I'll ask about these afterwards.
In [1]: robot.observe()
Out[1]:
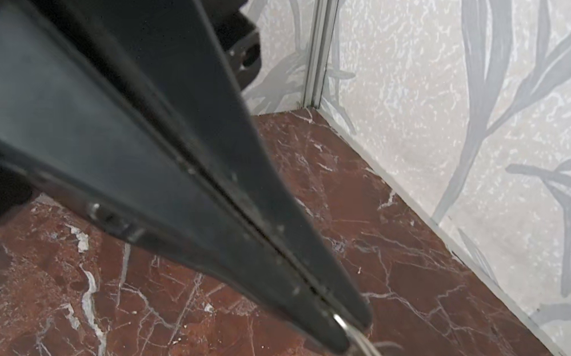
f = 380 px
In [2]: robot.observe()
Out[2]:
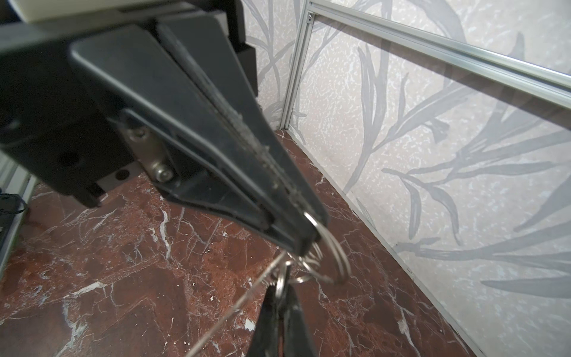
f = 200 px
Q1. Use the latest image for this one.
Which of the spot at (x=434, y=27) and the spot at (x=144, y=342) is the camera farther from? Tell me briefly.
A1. That's the spot at (x=434, y=27).

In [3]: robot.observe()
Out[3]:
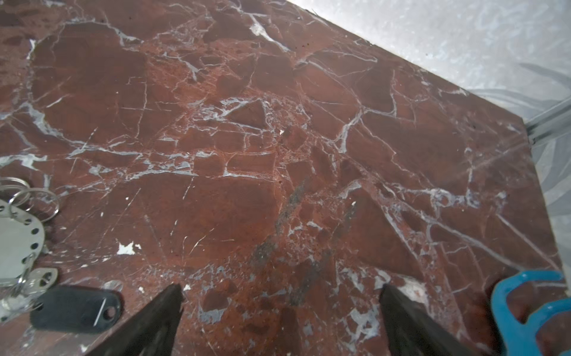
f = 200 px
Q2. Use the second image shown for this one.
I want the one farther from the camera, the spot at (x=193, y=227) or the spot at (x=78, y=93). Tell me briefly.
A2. My answer is the spot at (x=193, y=227).

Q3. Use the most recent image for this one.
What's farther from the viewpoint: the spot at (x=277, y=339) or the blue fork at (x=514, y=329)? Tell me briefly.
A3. The blue fork at (x=514, y=329).

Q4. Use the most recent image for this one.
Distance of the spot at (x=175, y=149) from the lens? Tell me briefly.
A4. Roughly 7.3in from the viewpoint.

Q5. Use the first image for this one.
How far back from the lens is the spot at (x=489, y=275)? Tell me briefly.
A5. Estimated at 21.2in.

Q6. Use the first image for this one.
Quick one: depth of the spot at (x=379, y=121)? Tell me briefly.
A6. About 28.5in.

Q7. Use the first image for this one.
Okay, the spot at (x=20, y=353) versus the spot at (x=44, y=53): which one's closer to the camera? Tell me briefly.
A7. It looks like the spot at (x=44, y=53) is nearer.

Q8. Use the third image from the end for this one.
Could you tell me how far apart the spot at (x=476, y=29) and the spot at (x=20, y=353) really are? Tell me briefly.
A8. It's about 25.1in.

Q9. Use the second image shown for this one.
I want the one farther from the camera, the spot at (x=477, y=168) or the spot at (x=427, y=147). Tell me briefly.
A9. the spot at (x=427, y=147)

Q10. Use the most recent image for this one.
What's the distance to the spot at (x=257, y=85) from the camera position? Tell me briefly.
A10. Roughly 9.5in.

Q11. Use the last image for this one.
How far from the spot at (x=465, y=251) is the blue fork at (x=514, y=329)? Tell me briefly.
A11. I get 2.4in.

